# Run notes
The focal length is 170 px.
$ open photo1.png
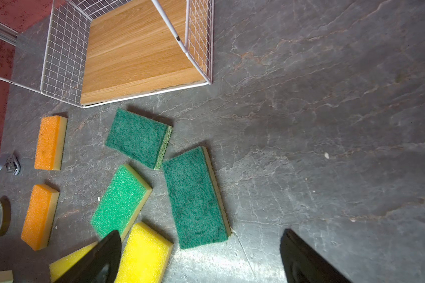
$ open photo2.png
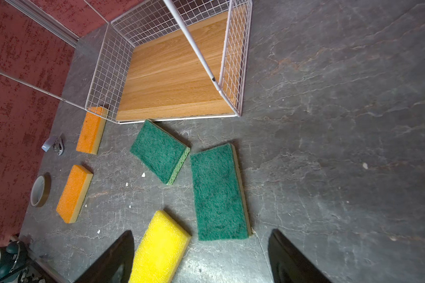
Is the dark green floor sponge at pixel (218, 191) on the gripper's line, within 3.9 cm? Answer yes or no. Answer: no
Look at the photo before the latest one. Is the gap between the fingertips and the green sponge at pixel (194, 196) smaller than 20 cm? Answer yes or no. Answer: yes
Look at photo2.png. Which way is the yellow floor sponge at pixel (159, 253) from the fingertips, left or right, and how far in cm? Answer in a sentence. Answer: My estimate is 5.7 cm left.
